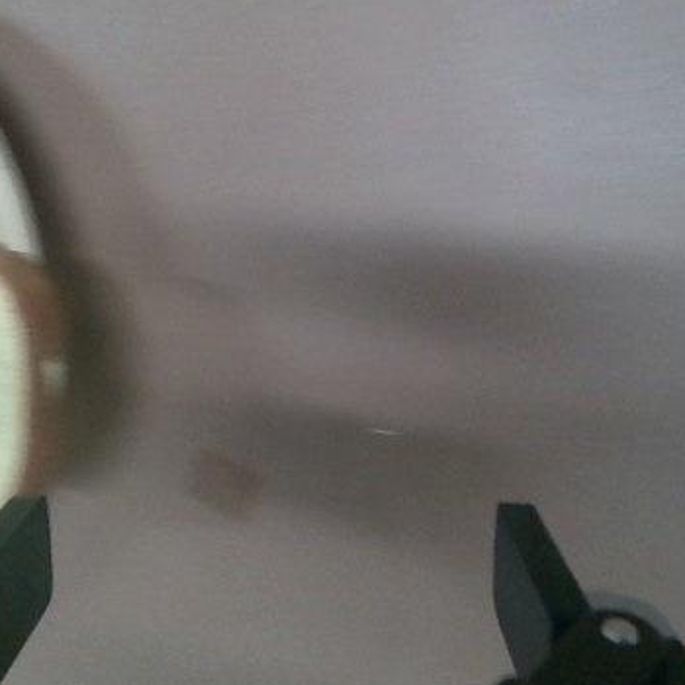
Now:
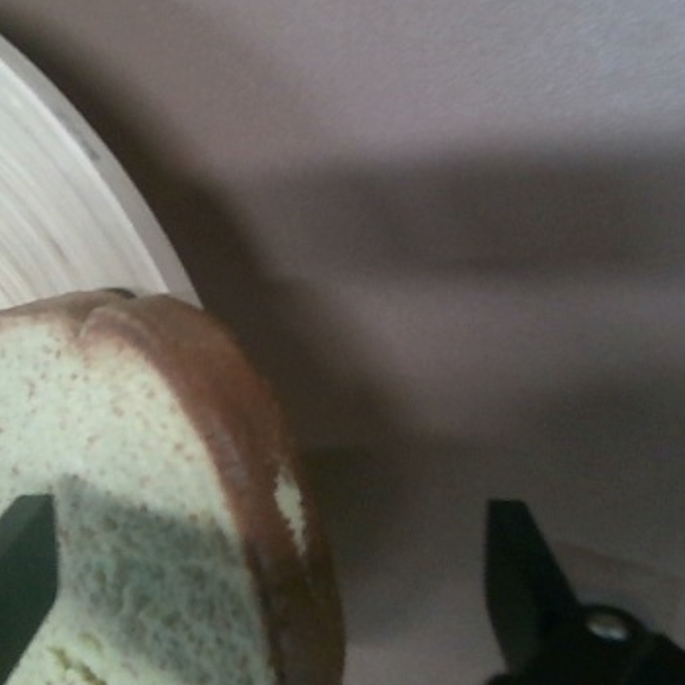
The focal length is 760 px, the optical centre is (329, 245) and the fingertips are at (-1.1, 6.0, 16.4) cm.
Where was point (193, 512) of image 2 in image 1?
out of view
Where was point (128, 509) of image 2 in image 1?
out of view
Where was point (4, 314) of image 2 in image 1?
out of view
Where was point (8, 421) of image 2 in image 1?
out of view
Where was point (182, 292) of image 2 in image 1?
[36, 254]
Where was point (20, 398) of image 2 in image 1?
out of view
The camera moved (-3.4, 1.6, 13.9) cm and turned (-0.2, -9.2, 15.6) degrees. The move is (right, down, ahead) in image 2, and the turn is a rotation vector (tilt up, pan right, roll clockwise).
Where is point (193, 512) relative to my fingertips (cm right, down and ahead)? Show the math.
Same point in image 1: out of view, so can't triangulate
Estimated depth ~ 13.6 cm
Right of the camera = (x - centre x) * depth / focal length = (193 - 329) * 13.6 / 760 = -2.4 cm
Down from the camera = (y - centre y) * depth / focal length = (512 - 245) * 13.6 / 760 = 4.8 cm
Offset = (right, down, depth) - fingertips = (-2.4, 4.8, 13.6) - (-1.1, 6.0, 16.4) = (-1.3, -1.2, -2.8) cm
Between the fingers? maybe
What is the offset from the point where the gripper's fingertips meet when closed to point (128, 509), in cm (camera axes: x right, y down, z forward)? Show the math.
Same point in image 1: out of view, so can't triangulate
Estimated depth ~ 14.7 cm
Right of the camera = (x - centre x) * depth / focal length = (128 - 329) * 14.7 / 760 = -3.9 cm
Down from the camera = (y - centre y) * depth / focal length = (509 - 245) * 14.7 / 760 = 5.1 cm
Offset = (right, down, depth) - fingertips = (-3.9, 5.1, 14.7) - (-1.1, 6.0, 16.4) = (-2.8, -0.9, -1.7) cm
Between the fingers? maybe
